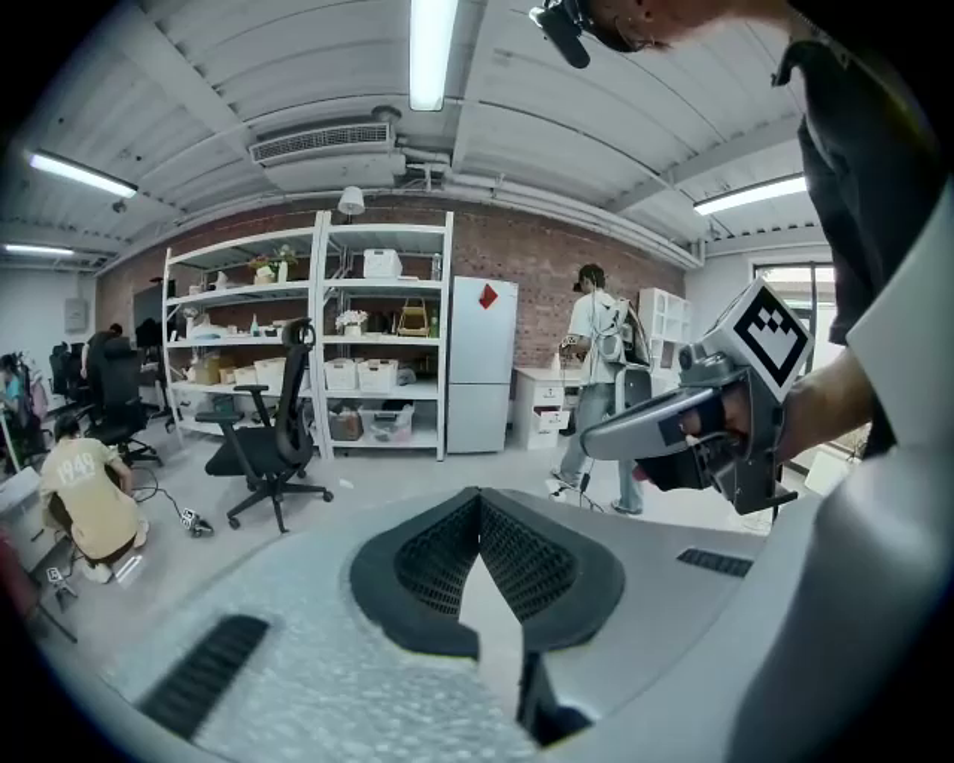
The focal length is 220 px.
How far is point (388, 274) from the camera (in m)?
1.58
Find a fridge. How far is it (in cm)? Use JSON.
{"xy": [482, 306], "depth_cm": 172.4}
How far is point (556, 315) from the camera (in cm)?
252.5
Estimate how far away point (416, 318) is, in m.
1.82
